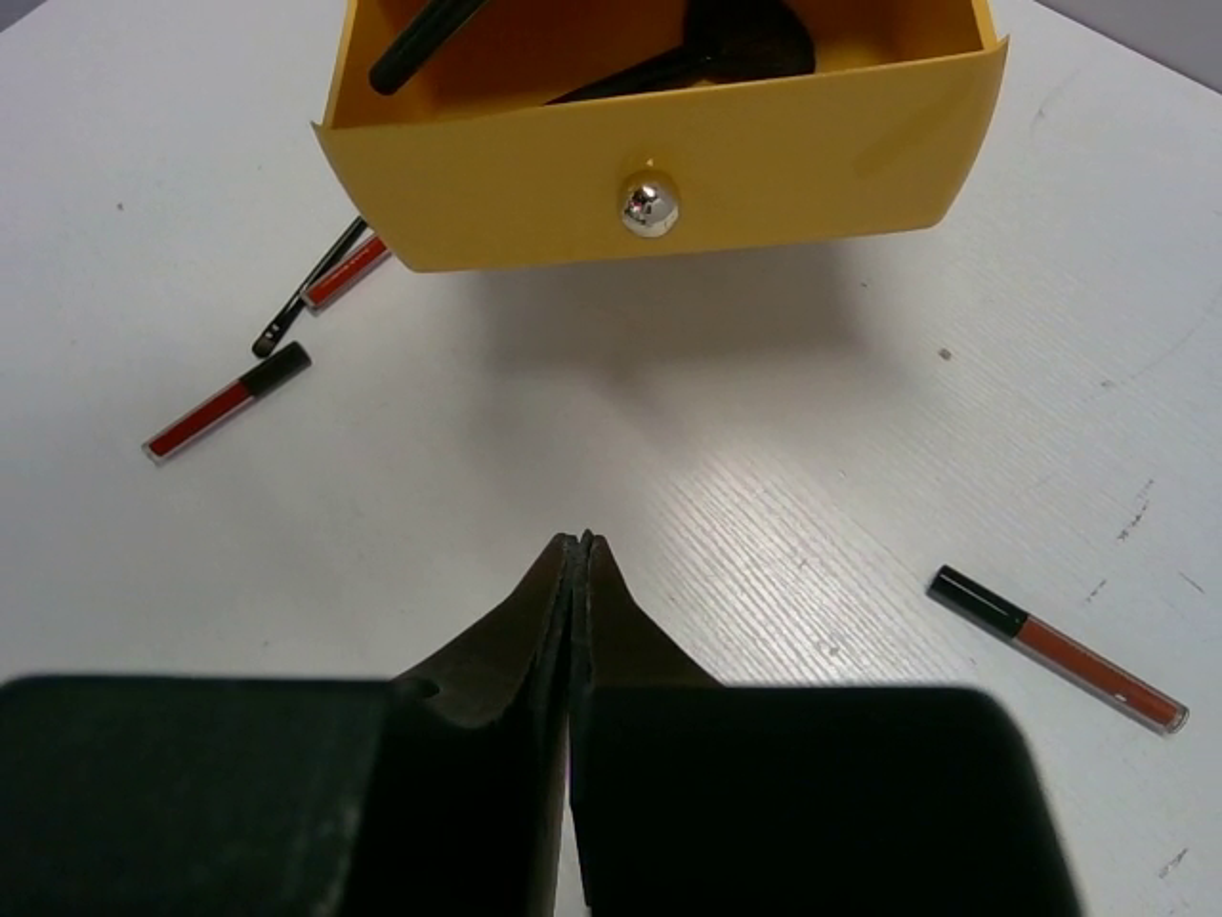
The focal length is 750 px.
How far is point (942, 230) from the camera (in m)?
0.39
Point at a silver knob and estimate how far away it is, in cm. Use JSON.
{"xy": [648, 203], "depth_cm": 25.8}
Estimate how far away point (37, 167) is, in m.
0.53
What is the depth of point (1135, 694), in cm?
29.6
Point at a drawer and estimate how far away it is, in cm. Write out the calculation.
Pixel: (764, 163)
Endpoints: (317, 136), (984, 136)
Span in the image = 984 − 317 = 667 px
True span ≈ 22.1 cm
Depth = focal length × true span ÷ span in the image = 750 × 22.1 ÷ 667 = 24.9 cm
